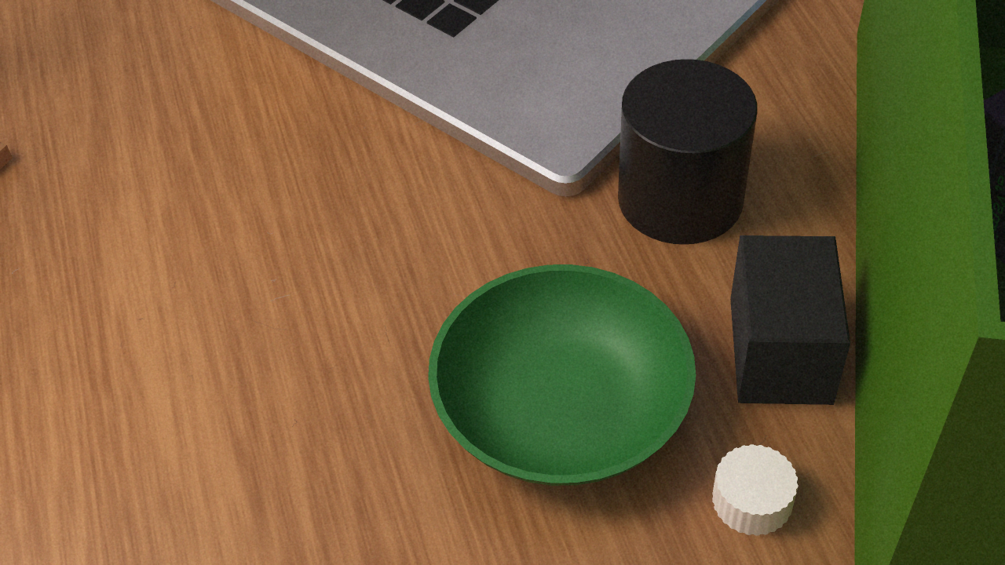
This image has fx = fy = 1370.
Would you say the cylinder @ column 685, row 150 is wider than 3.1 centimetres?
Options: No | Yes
Yes
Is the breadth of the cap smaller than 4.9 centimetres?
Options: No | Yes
Yes
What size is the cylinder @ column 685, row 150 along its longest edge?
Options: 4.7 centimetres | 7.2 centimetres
7.2 centimetres
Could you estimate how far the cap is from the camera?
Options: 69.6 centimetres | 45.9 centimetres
45.9 centimetres
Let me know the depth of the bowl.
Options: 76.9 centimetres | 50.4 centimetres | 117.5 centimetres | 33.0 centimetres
50.4 centimetres
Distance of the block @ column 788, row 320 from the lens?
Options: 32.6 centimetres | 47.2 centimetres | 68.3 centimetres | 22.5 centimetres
47.2 centimetres
